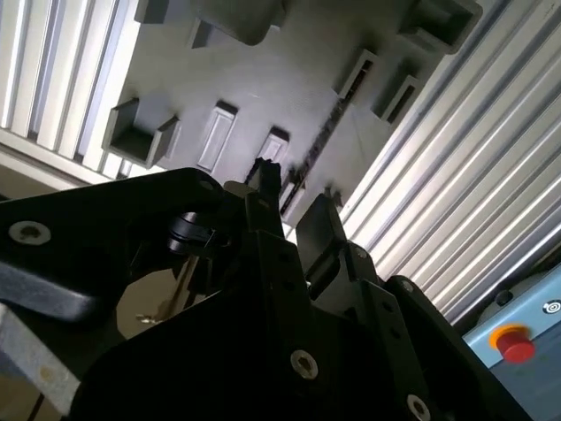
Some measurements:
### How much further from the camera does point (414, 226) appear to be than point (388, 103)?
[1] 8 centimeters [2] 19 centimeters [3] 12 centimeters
[1] 8 centimeters

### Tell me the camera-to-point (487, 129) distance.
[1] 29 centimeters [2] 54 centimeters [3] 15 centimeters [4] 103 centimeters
[1] 29 centimeters

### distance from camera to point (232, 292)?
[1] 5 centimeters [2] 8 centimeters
[2] 8 centimeters

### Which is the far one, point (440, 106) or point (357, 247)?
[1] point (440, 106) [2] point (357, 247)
[1] point (440, 106)

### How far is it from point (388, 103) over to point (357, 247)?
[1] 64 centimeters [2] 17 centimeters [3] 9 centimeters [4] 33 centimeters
[2] 17 centimeters

